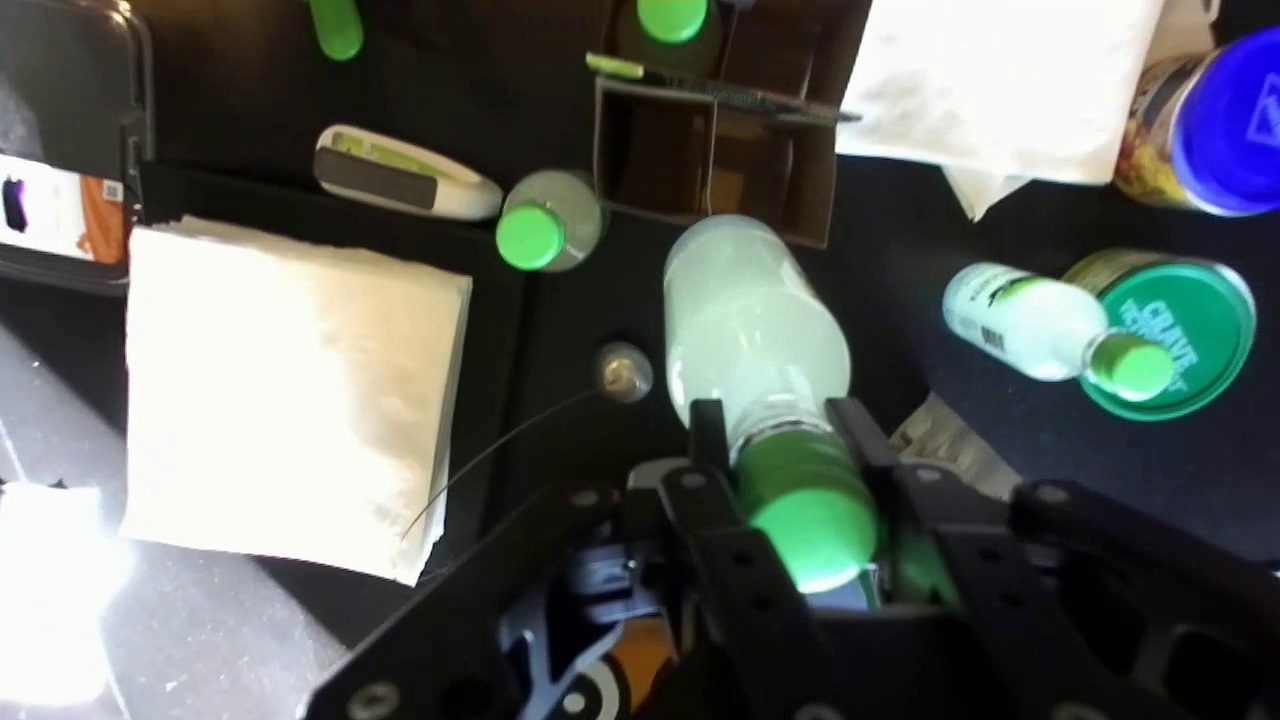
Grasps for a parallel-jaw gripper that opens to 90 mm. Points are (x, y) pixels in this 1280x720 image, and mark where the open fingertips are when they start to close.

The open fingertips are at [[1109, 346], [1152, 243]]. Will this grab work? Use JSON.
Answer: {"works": false, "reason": "finger_hits_object"}

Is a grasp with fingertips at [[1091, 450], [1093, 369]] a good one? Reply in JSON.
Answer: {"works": false, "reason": "finger_hits_object"}

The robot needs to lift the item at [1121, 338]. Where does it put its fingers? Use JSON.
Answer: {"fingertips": [[1076, 404], [1124, 306]]}

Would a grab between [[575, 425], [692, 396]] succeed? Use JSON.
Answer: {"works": false, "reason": "misses"}

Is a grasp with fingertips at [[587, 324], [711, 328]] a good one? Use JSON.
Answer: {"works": false, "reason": "slips"}

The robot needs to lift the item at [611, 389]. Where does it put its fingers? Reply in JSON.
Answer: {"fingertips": [[579, 358], [668, 371]]}

